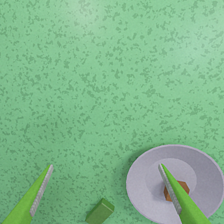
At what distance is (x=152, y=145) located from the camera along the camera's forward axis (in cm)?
24.8

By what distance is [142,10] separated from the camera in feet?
0.686

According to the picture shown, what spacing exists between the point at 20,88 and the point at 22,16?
119mm

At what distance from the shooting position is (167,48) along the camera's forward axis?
21.5 cm

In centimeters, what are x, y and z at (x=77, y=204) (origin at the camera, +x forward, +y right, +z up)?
(29.3, -7.2, -19.3)

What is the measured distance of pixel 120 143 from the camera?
0.254 m

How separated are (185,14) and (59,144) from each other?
0.292 meters

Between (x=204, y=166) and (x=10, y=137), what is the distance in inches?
14.06

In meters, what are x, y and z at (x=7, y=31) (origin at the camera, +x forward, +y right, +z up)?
(0.239, -0.180, 0.137)

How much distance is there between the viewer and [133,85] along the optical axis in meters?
0.232

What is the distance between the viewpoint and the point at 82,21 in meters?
0.222

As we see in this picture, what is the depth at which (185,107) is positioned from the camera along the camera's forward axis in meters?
0.229

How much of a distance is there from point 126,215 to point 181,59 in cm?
30.0

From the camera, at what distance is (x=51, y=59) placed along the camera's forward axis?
24.0 centimetres

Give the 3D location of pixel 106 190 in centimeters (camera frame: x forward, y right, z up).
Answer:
(27.8, -1.1, -15.4)

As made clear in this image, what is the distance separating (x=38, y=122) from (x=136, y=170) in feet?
0.651

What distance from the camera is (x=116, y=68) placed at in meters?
0.230
